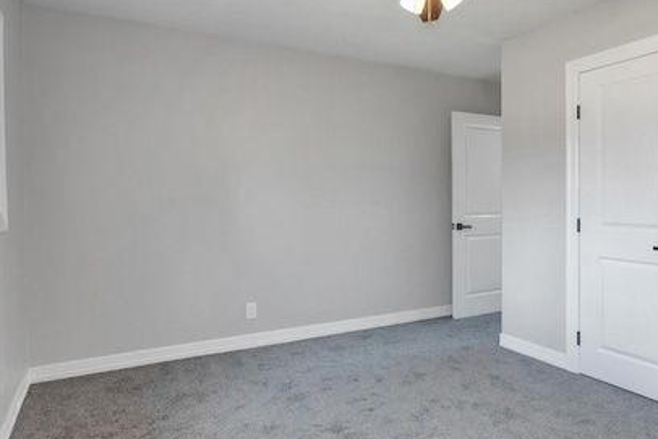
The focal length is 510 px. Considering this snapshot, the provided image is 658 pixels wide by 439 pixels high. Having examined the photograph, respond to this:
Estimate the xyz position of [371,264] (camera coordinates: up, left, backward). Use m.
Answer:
(-0.41, -0.40, -4.64)

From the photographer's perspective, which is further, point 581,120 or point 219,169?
point 219,169

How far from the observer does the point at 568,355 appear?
3.31 meters

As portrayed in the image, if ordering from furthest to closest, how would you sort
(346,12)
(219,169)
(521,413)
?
(219,169), (346,12), (521,413)

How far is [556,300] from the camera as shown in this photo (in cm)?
342

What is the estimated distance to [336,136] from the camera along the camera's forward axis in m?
4.47

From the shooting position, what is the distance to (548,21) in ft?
11.0

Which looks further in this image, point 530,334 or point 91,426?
point 530,334

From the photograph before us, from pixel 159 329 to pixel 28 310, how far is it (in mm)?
798

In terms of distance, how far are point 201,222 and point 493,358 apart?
7.81 feet

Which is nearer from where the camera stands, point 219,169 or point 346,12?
point 346,12

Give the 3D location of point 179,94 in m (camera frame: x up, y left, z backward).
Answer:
(0.92, 1.07, -3.93)

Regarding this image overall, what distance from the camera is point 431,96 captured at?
4.87 metres

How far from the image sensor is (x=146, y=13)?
3.60 metres

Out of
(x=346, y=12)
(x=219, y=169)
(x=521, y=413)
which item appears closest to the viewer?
(x=521, y=413)

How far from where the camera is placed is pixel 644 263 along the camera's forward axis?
2.80m

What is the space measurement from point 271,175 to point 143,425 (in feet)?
6.70

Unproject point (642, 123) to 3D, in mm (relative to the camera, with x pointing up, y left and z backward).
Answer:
(560, -1833, -2772)

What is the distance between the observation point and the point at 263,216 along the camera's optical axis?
421 centimetres

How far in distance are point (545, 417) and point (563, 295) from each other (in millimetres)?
1011

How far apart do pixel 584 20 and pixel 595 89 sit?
1.57ft

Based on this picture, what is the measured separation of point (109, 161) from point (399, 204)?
2378 mm

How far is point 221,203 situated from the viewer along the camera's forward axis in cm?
407
